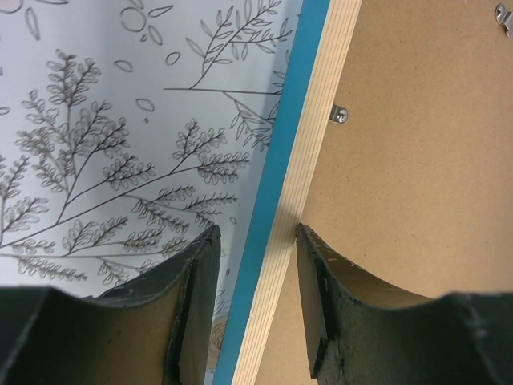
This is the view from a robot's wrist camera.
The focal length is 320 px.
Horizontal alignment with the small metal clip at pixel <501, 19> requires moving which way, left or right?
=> right
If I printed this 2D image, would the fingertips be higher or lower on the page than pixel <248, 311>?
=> higher
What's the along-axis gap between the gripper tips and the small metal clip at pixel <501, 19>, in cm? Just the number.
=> 10.4
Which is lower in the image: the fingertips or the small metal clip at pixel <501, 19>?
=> the fingertips
